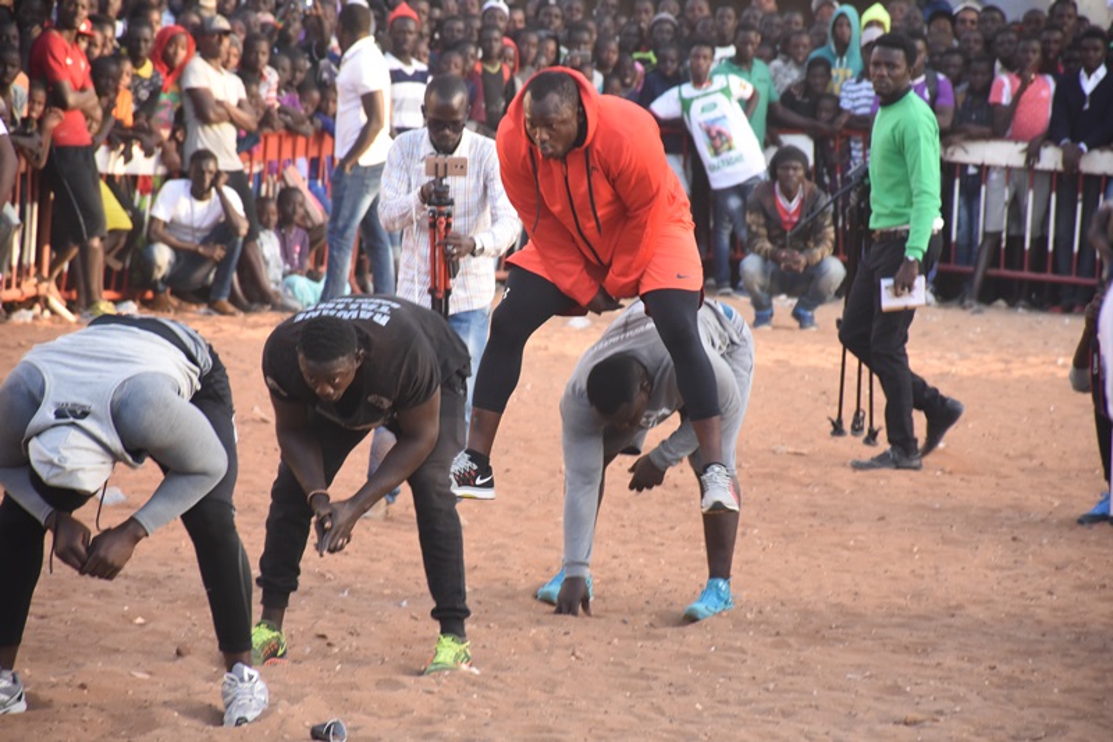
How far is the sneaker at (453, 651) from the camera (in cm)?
1882.0
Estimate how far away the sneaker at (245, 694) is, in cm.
1758.0
